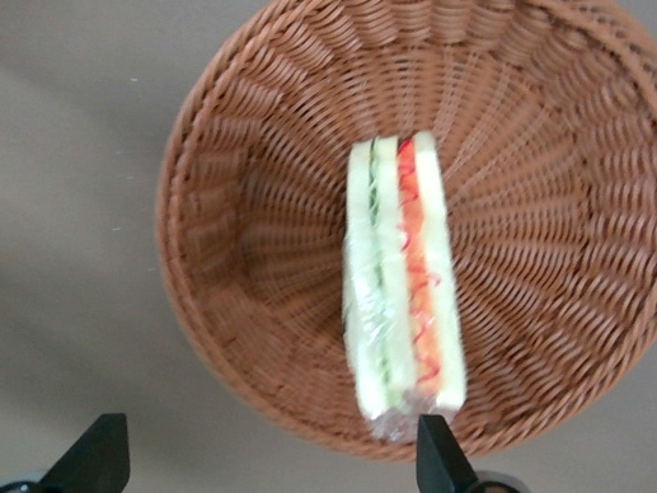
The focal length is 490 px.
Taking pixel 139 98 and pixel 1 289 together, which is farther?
pixel 1 289

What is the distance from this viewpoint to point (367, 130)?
29.6cm

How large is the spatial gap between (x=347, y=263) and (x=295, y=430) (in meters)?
0.127

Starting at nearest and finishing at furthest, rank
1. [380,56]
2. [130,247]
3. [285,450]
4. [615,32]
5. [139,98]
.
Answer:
[615,32] → [380,56] → [139,98] → [130,247] → [285,450]

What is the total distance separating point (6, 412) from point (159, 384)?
0.136 metres

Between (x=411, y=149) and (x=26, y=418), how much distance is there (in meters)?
0.370

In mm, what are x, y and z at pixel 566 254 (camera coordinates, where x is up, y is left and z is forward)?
(-5, -150, 315)

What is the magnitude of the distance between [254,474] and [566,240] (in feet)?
0.972

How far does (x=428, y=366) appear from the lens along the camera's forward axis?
0.746ft

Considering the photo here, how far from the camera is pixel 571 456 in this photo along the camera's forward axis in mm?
379

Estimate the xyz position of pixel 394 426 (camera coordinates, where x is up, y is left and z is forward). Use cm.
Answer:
(-8.3, -3.0, 22.4)

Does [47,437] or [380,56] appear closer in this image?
[380,56]

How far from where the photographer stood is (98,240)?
33.9 centimetres

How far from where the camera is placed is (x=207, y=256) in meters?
0.304

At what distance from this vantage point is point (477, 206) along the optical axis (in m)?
0.307

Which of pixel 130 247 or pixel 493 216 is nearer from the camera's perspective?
pixel 493 216

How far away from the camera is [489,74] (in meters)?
0.286

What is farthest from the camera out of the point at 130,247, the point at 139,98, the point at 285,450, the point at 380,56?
the point at 285,450

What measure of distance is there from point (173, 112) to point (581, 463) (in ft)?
1.292

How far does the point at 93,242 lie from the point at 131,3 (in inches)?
6.16

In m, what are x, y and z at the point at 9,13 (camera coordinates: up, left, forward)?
(0.142, 0.194, 0.297)

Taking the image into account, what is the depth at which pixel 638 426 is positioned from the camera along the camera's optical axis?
0.368m

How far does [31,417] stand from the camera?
388 mm
